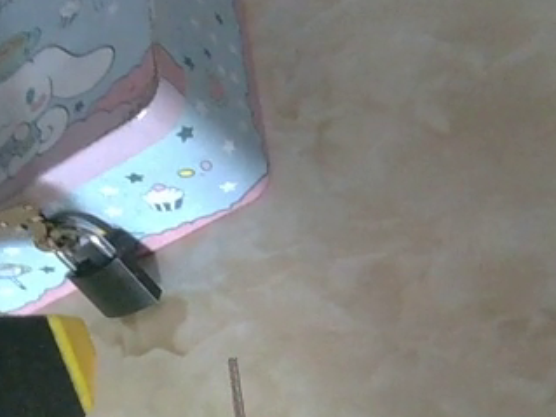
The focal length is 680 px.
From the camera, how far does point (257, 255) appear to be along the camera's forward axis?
0.915ft

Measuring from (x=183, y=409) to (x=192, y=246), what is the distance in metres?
0.072

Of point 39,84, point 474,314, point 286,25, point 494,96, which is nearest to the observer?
point 474,314

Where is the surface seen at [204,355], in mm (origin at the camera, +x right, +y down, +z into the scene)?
(-30, 60, 274)

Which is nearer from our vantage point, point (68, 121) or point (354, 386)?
point (354, 386)

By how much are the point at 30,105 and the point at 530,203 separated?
19.4cm

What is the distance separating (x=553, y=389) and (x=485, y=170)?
7.8cm

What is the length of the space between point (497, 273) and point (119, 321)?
171 millimetres

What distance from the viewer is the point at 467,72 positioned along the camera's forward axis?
258mm

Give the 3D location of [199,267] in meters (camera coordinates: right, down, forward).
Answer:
(-0.034, 0.026, 0.294)

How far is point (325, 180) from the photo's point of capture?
10.81 inches

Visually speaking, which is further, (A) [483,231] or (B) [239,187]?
(B) [239,187]

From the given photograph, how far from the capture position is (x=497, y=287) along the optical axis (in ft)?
0.718

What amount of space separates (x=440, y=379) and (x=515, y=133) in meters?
0.088

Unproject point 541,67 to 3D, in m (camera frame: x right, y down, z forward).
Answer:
(0.091, -0.049, 0.242)

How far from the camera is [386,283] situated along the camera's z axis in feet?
0.792

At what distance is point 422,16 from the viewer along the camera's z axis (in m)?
0.280

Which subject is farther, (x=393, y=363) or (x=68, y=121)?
(x=68, y=121)

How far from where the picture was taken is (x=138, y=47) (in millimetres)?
249

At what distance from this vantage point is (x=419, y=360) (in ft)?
0.732

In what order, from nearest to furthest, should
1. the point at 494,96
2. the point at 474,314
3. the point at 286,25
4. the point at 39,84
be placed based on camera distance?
the point at 474,314, the point at 494,96, the point at 39,84, the point at 286,25

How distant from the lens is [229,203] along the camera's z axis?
0.290m

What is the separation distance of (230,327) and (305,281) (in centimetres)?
3.7
